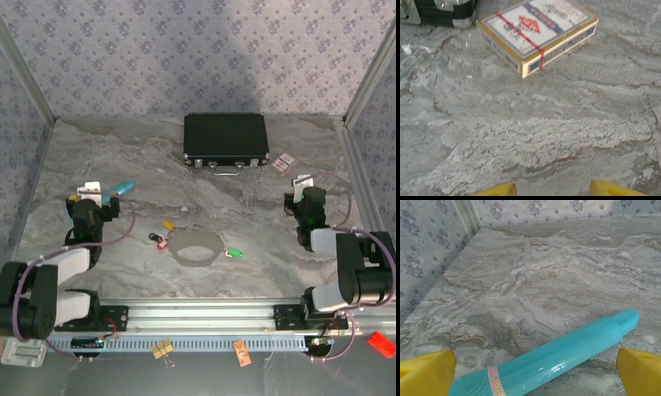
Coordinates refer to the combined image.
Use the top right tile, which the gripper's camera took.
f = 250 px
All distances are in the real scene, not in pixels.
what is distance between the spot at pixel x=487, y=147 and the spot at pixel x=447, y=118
The distance is about 3.5 centimeters.
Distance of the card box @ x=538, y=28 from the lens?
Roughly 20.1 centimeters.
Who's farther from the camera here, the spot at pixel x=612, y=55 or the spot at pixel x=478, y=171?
The spot at pixel x=612, y=55 is deeper.
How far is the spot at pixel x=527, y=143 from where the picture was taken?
It's about 16.5 centimeters away.
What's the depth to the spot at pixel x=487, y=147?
Around 16.1 centimeters.
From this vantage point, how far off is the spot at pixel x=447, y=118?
Somewhere near 17.2 centimeters.
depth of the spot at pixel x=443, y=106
Approximately 17.7 centimeters.
